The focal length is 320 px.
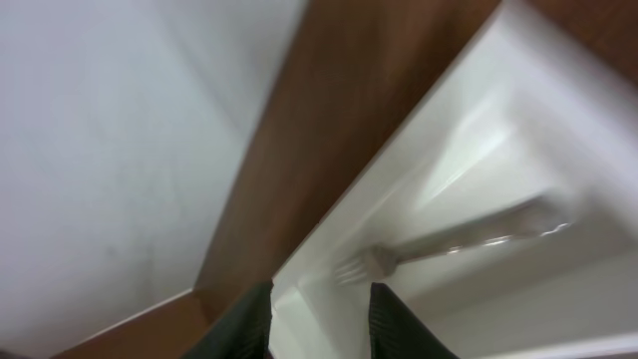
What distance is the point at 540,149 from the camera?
15.7 centimetres

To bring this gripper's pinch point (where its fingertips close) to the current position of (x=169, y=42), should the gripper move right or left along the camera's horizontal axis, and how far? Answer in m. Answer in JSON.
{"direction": "left", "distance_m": 0.102}

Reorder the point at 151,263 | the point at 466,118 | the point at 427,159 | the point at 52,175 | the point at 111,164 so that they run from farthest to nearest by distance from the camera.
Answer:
the point at 151,263, the point at 111,164, the point at 52,175, the point at 427,159, the point at 466,118

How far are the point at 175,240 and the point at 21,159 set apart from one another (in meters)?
0.335

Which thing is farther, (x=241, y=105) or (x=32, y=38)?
(x=241, y=105)

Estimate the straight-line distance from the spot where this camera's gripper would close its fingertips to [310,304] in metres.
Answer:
0.224

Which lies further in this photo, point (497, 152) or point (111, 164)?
point (111, 164)

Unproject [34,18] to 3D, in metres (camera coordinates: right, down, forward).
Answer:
(-0.147, -0.083, 0.168)

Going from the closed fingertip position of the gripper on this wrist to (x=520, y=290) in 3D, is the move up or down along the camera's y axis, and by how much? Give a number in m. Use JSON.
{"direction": "down", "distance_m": 0.029}

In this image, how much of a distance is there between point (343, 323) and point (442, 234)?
0.447 feet

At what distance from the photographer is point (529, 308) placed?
0.596 ft

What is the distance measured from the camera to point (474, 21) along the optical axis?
16.7 centimetres

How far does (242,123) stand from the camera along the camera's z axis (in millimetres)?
358

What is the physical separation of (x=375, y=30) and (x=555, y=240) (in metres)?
0.161

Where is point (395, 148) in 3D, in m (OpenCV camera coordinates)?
(0.040, -0.015, 0.164)

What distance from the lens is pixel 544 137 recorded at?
0.492ft

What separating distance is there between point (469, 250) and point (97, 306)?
696mm

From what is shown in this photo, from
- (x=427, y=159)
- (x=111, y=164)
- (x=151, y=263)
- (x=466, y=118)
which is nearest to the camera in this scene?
(x=466, y=118)

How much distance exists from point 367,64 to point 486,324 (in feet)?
0.620

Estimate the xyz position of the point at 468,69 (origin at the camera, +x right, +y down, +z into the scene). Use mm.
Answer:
(60, -43, 126)

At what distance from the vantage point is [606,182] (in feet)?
0.338

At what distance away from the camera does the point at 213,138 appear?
1.158 ft

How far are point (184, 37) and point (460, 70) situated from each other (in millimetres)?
189

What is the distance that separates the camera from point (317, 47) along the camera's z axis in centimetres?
25.8

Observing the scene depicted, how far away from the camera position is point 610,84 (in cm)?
13.5

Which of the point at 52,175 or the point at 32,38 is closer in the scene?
the point at 32,38

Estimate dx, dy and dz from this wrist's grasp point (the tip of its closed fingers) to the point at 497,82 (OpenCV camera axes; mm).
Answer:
(68, -71, 25)
